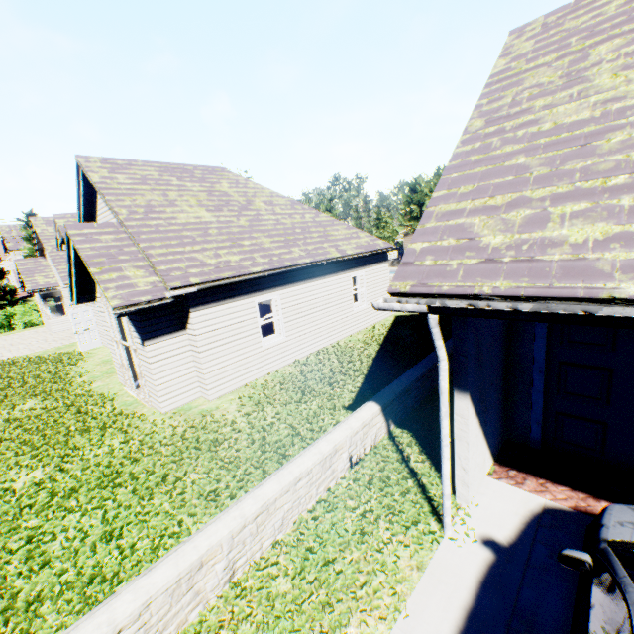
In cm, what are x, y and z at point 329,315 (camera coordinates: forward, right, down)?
(1276, 50, -6)

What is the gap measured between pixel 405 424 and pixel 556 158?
544 cm

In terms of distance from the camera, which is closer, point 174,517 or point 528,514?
point 528,514

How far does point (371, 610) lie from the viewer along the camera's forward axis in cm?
364

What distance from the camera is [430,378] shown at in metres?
8.12

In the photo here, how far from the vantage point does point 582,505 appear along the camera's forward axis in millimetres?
4594

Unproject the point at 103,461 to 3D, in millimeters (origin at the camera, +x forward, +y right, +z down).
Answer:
(7012, -4722, 3188)

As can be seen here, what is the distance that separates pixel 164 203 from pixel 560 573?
12477mm

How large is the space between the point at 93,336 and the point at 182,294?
41.3 feet

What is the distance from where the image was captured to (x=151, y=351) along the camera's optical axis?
8469 mm

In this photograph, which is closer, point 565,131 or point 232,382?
point 565,131

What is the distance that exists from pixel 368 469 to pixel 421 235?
167 inches

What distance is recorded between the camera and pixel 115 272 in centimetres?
804

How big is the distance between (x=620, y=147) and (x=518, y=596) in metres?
5.06

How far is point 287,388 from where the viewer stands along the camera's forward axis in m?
9.30

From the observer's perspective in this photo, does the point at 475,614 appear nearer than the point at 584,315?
No

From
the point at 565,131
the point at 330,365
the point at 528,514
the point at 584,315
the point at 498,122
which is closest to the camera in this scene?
the point at 584,315

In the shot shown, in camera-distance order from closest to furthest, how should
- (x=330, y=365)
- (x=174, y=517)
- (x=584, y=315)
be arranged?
(x=584, y=315), (x=174, y=517), (x=330, y=365)

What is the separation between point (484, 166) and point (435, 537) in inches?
202

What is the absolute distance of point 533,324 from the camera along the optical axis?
17.6ft

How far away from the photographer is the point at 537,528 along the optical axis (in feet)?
14.2

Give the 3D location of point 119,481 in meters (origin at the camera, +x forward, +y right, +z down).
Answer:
(6.23, -3.88, 3.24)

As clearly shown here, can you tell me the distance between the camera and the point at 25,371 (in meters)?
14.1
